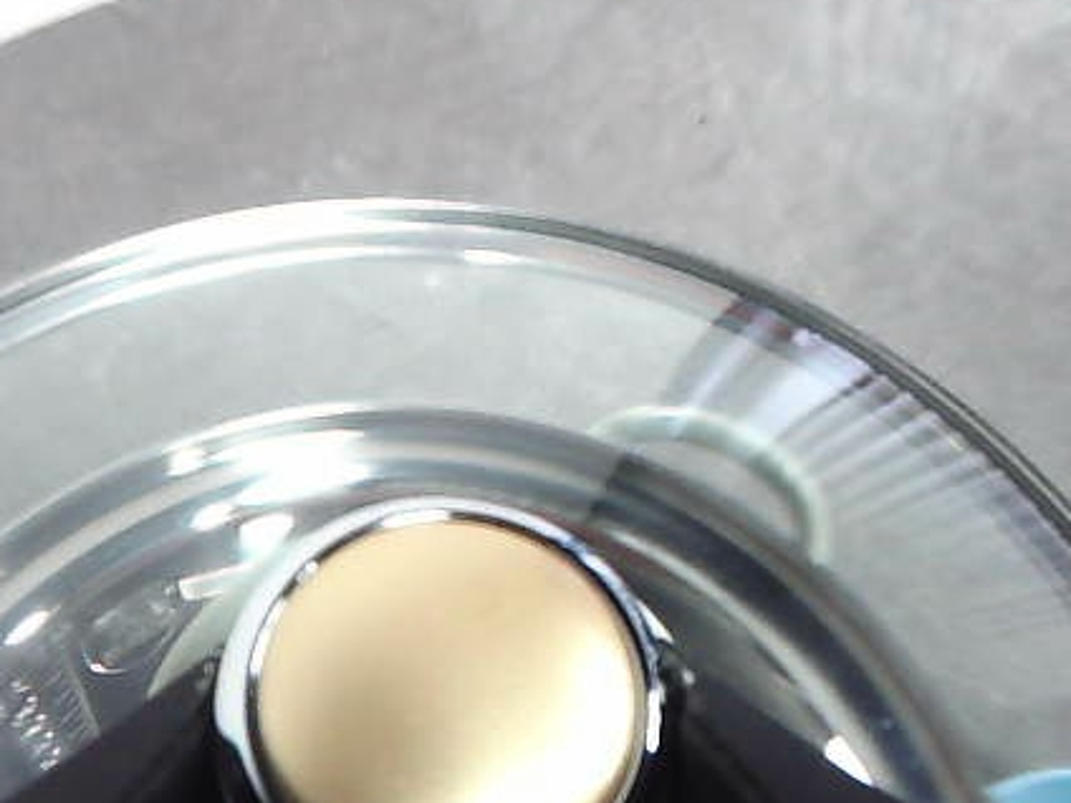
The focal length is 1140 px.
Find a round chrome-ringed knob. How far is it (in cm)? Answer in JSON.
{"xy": [438, 700], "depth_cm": 10.3}
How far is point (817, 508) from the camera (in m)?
0.190
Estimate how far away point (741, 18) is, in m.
0.662
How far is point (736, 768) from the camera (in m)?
0.101
